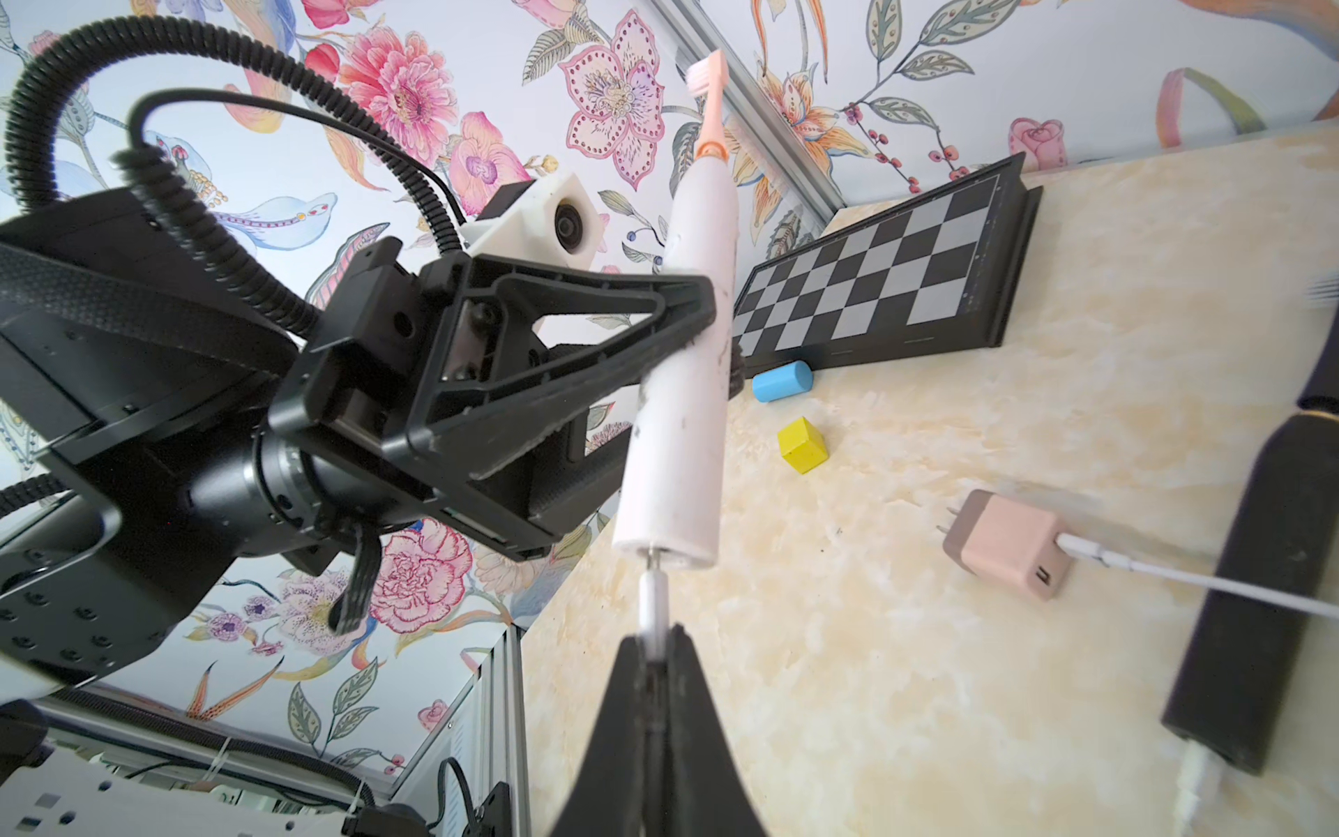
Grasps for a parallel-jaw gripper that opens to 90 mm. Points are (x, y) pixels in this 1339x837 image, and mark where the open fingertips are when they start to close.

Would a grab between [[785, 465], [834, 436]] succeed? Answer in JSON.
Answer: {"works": true}

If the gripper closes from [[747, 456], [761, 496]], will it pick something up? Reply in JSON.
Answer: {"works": false, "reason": "misses"}

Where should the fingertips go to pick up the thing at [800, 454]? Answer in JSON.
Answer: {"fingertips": [[776, 482], [837, 416]]}

